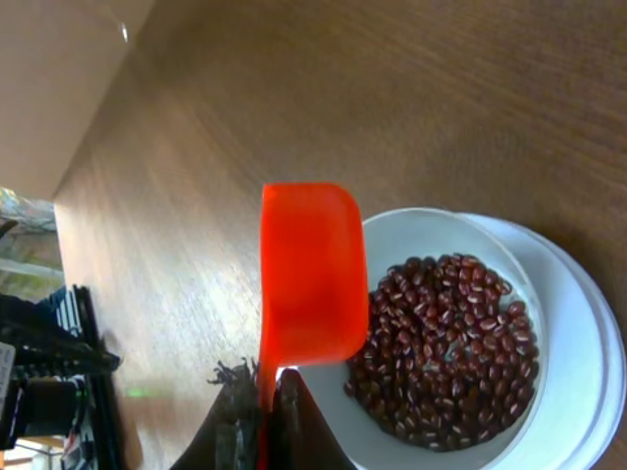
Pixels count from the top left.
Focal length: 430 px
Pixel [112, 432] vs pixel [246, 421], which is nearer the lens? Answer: Pixel [246, 421].
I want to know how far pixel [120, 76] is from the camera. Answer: Approx. 787 mm.
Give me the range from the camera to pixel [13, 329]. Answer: Approx. 219 mm.
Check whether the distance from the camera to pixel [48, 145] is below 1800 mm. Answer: Yes.
